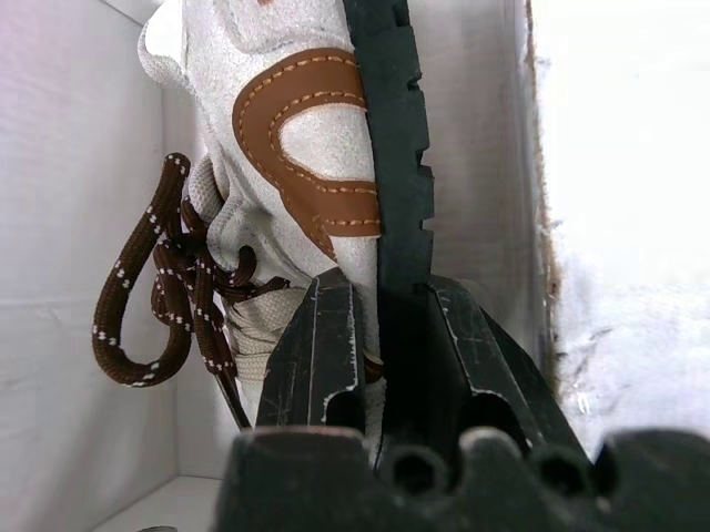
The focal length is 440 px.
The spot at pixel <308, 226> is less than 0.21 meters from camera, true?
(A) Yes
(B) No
(A) Yes

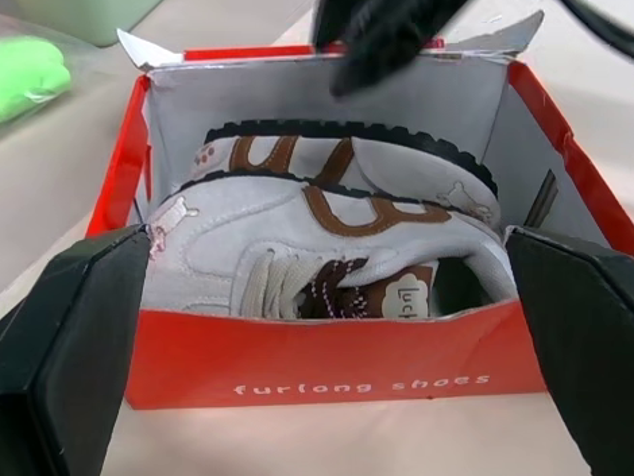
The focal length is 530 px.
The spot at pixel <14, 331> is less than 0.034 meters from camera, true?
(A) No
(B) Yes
(A) No

